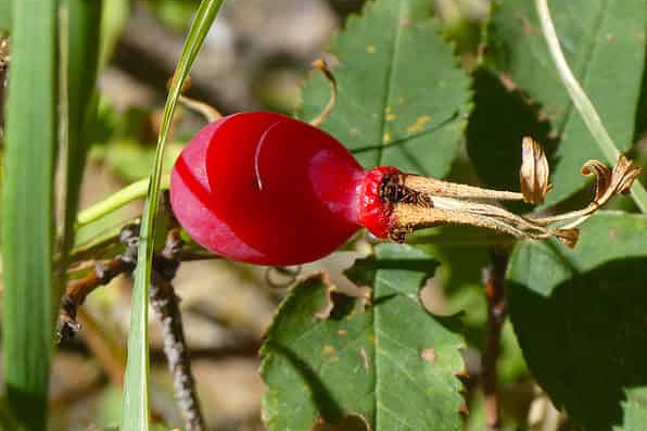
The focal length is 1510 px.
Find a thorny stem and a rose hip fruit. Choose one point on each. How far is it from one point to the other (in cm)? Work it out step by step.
Thorny stem: at (168, 330), depth: about 14.9 cm
Rose hip fruit: at (320, 194), depth: about 13.6 cm
Difference in the image plane: about 1.9 cm
Depth difference = 14.9 - 13.6 = 1.3 cm
Distance = sqrt(difference in the image plane^2 + depth difference^2) = sqrt(1.9^2 + 1.3^2) = 2.3 cm
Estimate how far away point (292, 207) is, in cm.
13.5
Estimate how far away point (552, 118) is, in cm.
16.0
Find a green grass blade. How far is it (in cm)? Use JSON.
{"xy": [33, 150], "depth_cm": 10.6}
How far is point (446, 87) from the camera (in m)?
0.156
